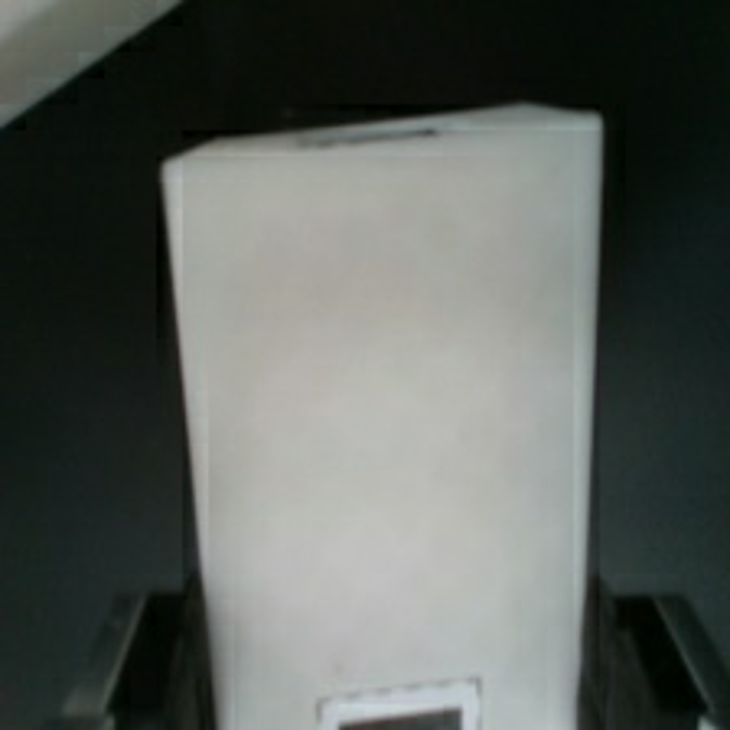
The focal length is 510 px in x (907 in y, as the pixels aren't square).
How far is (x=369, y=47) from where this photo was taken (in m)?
0.097

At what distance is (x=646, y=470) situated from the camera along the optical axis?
0.113 metres

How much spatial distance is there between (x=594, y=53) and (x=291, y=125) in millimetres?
59

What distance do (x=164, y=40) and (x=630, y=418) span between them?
4.08 inches

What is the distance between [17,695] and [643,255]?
146 millimetres

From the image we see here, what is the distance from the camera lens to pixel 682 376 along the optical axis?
0.111 m

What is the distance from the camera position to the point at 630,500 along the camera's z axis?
0.114m

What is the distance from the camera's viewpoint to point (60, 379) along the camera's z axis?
104 millimetres

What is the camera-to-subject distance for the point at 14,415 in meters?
0.105

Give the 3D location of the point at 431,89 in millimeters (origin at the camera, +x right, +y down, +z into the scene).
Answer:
(12, -29, 99)

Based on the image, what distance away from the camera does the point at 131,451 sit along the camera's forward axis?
10.7cm

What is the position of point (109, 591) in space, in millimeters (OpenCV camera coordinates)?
(-56, 28, 112)

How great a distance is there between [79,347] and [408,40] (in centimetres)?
7.3

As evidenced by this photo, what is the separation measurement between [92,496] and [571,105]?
10.7 centimetres

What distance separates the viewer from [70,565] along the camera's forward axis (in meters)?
0.110

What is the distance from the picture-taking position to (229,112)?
0.098m

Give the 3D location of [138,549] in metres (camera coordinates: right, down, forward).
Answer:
(-0.050, 0.023, 0.111)

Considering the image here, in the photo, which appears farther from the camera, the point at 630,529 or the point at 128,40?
the point at 630,529

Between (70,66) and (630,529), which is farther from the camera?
(630,529)
